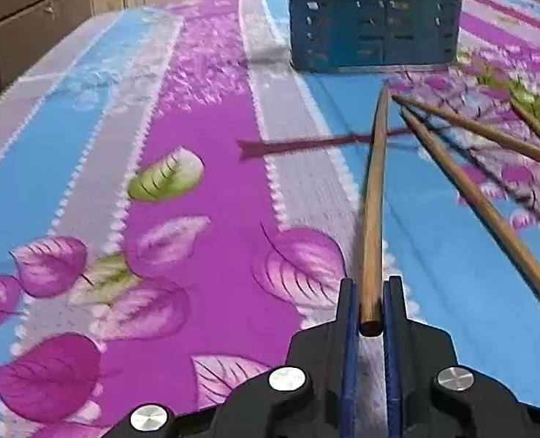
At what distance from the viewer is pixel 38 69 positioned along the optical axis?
1.496 feet

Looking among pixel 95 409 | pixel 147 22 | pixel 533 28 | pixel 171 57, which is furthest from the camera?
pixel 147 22

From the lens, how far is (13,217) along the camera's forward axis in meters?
0.23

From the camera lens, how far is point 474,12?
532 millimetres

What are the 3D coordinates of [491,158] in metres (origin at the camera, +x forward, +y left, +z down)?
(0.231, -0.124, -0.034)

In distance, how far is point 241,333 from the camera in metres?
0.16

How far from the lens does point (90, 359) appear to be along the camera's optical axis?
152mm

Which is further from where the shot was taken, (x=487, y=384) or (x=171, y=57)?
(x=171, y=57)

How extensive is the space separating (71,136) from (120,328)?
18.8cm

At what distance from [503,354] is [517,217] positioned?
81 millimetres

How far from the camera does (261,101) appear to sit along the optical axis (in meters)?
0.31

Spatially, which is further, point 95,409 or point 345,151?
point 345,151

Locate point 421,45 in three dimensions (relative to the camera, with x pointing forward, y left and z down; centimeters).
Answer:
(33.4, -12.1, -14.2)

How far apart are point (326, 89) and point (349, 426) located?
28.2 cm

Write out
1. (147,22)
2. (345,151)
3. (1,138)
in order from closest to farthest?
(345,151) → (1,138) → (147,22)

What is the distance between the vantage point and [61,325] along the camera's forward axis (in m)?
0.17

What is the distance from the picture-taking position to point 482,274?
16.4 centimetres

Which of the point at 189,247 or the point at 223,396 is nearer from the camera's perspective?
the point at 223,396

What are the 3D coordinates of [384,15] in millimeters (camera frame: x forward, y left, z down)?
(319, -86, -160)

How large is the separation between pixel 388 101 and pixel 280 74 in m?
0.10

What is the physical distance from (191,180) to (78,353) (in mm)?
115

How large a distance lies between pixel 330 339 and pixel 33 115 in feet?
1.14

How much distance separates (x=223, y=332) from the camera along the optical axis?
15.8 cm
